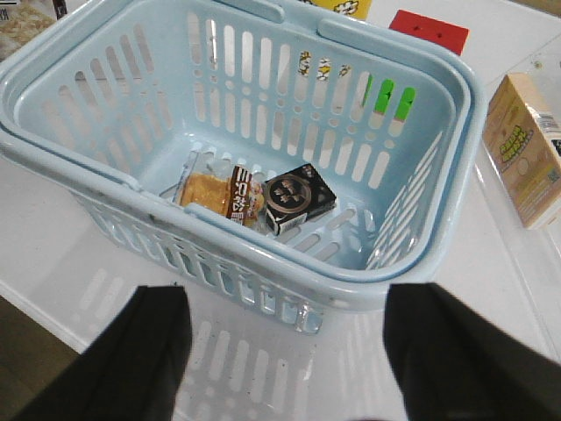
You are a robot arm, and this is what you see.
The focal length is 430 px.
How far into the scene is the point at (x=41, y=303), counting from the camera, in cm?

39.8

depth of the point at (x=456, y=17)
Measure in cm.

68.9

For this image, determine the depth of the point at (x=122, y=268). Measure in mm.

421

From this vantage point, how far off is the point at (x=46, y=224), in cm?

44.4

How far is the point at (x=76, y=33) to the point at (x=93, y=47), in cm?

1.6

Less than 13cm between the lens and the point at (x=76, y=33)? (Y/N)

N

